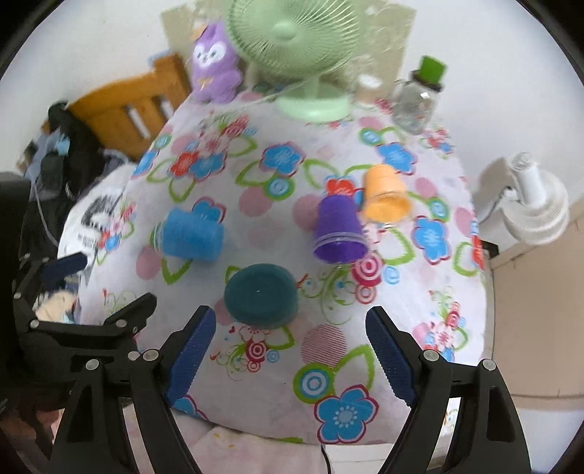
**If a tool sweeps the orange cup at column 388, row 204 leftward in the camera image, does the orange cup at column 388, row 204 get closer to the blue cup at column 185, row 236?**
yes

**If the box drawn around the purple cup at column 339, row 239 is expanded until it covers the blue cup at column 185, row 236 too, which vertical edge of the box stays where it was, the left or right one?**
right

